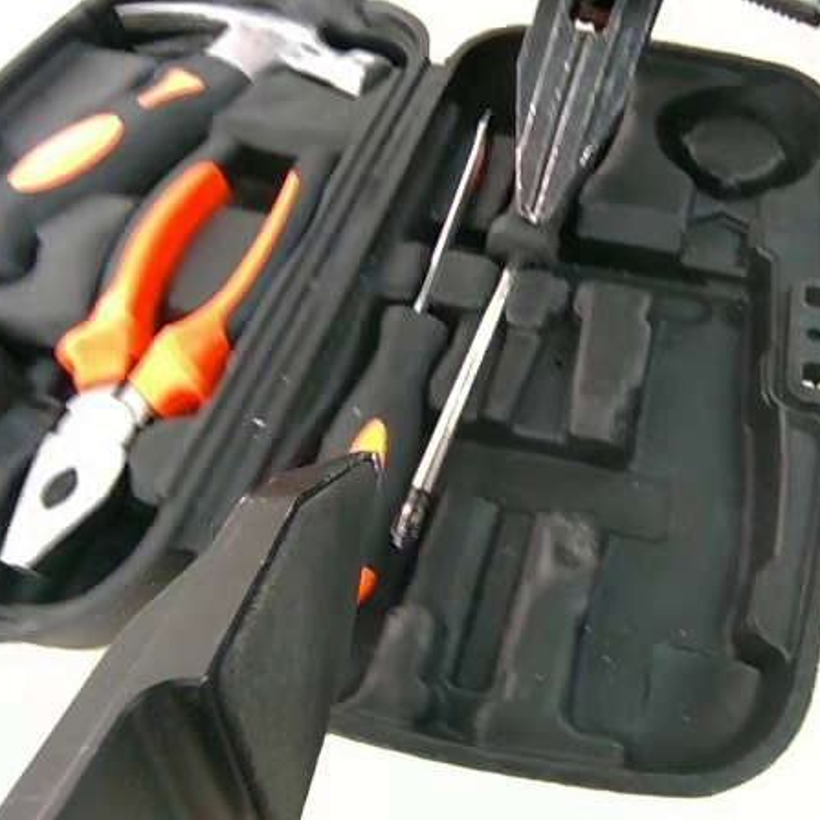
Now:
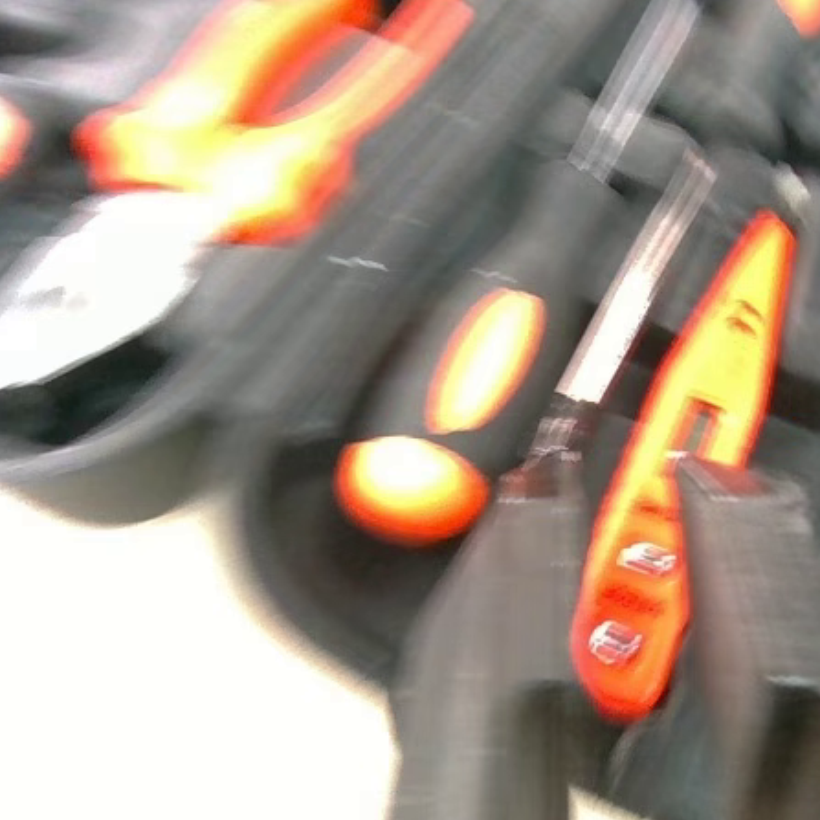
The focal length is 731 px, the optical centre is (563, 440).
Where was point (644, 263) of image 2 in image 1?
[462, 378]
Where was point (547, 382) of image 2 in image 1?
[405, 478]
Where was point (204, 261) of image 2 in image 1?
[146, 438]
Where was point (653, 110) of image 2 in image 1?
[468, 245]
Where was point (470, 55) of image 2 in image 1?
[317, 229]
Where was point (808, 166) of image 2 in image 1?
[593, 259]
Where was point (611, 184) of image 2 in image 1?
[437, 315]
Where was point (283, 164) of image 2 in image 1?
[190, 352]
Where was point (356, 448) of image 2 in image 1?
hidden
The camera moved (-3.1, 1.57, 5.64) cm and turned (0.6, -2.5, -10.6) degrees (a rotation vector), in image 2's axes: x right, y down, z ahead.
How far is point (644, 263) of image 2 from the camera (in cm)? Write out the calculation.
In image 1: (462, 378)
Lens distortion: small
Corrected for the turn = (462, 378) rotated by (-0.6, 2.5, 10.6) degrees = (507, 371)
Parallax in x = 507 - 644 = -137 px
Pixels from centre = 507 - 563 = -56 px
Depth = (focal length * move right - pixels from centre * move ahead) / parallax = (731 * (-3.1) - (-56) * 5.64) / (-137) = (-2266.1 - (-315.84)) / (-137) = -1950.26 / (-137) = 14.2 cm
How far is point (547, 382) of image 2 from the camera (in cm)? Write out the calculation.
In image 1: (405, 478)
Lens distortion: small
Corrected for the turn = (405, 478) rotated by (-0.6, 2.5, 10.6) degrees = (433, 459)
Parallax in x = 433 - 547 = -114 px
Pixels from centre = 433 - 563 = -130 px
Depth = (focal length * move right - pixels from centre * move ahead) / parallax = (731 * (-3.1) - (-130) * 5.64) / (-114) = (-2266.1 - (-733.2)) / (-114) = -1532.9 / (-114) = 13.4 cm
